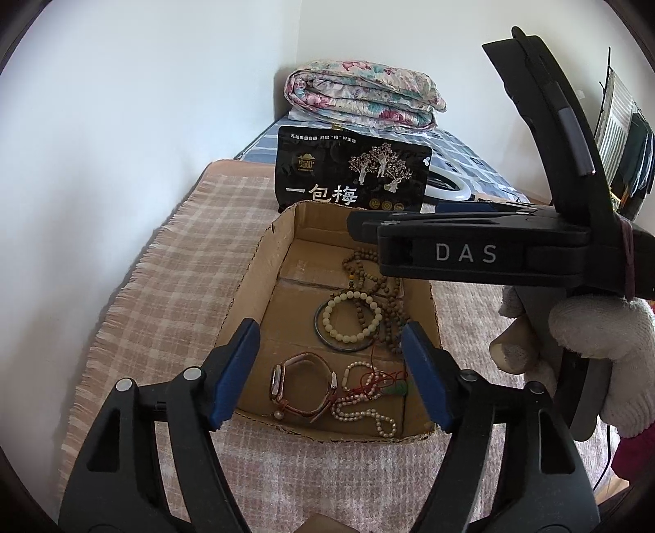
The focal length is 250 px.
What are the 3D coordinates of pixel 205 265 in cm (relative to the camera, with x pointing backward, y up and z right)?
(-30.1, -0.9, -16.0)

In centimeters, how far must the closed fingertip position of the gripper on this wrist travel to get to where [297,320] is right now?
13.6

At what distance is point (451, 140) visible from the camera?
3.809 ft

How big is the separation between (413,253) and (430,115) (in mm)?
1188

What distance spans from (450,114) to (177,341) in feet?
5.87

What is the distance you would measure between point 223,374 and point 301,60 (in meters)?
1.63

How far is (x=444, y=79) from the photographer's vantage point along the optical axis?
46.13 inches

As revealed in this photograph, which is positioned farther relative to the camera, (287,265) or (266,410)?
(287,265)

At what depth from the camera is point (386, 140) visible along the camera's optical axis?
324 millimetres

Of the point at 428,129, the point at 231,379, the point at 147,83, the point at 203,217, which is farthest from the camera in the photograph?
the point at 428,129

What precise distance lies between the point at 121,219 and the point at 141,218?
0.148 ft

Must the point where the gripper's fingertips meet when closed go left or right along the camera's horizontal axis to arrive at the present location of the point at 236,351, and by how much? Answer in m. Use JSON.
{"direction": "left", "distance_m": 0.035}

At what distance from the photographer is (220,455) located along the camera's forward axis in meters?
0.15

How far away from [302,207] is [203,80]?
37.5 cm

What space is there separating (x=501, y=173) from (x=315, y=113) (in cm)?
151.6

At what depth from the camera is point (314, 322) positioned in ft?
0.84

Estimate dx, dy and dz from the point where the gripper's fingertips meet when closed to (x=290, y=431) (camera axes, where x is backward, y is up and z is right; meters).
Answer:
(0.003, -0.071, -0.023)

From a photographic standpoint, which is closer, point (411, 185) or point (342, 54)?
point (411, 185)

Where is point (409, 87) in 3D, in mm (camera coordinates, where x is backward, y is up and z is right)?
(-860, 727, 345)

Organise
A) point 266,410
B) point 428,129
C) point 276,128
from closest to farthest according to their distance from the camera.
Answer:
point 266,410
point 276,128
point 428,129

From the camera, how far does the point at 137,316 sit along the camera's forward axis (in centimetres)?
22.7

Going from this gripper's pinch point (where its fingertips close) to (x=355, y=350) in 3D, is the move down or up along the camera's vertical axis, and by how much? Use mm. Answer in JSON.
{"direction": "down", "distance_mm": 56}

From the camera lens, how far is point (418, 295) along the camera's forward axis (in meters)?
0.25

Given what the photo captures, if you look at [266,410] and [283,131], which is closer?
[266,410]

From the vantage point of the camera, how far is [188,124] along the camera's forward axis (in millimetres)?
376

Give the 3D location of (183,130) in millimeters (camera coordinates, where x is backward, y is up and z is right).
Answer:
(-367, 236, -268)

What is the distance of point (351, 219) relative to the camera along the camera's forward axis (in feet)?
0.49
